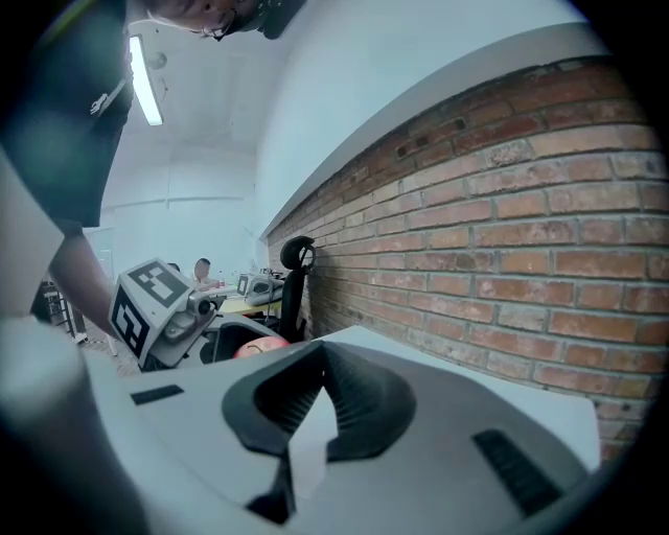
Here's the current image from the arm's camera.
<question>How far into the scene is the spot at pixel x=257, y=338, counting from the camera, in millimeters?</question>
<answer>192</answer>
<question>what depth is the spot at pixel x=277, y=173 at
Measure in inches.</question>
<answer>41.6</answer>
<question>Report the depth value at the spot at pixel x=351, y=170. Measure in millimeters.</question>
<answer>598</answer>
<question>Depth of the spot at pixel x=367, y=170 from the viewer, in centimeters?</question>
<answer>53.0</answer>
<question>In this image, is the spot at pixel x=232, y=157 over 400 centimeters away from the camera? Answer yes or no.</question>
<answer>no</answer>
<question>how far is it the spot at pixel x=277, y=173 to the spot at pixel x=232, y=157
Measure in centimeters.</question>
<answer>175.8</answer>
